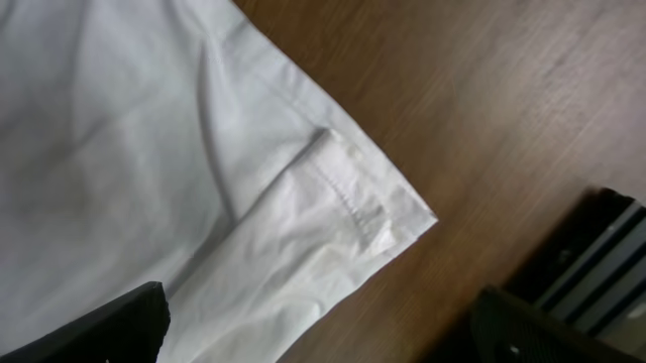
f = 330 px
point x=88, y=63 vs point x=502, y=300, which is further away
Point x=88, y=63

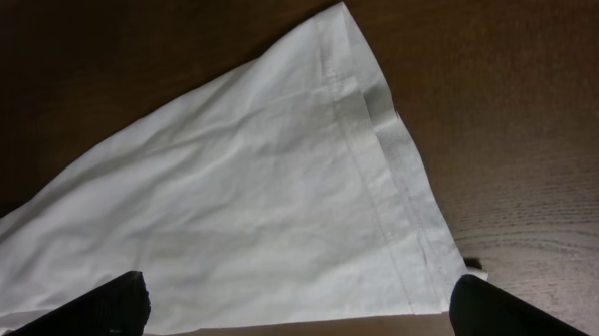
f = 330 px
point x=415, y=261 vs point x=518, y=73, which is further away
Point x=415, y=261

